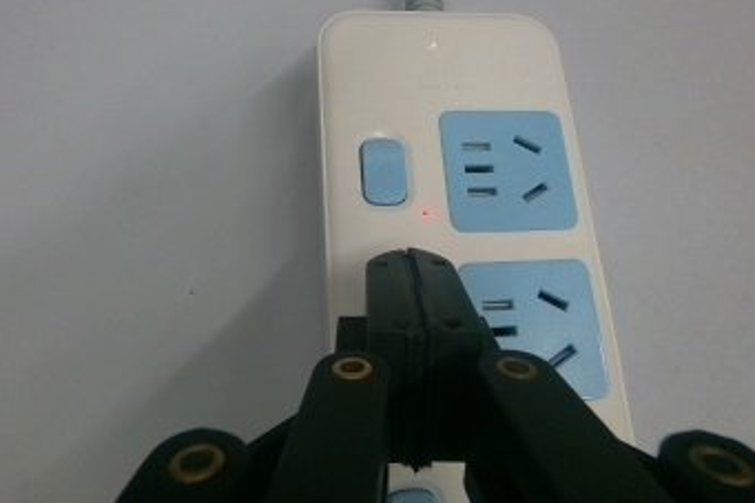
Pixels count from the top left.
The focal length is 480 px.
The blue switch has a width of 12 millimeters.
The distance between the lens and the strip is 128 millimeters.
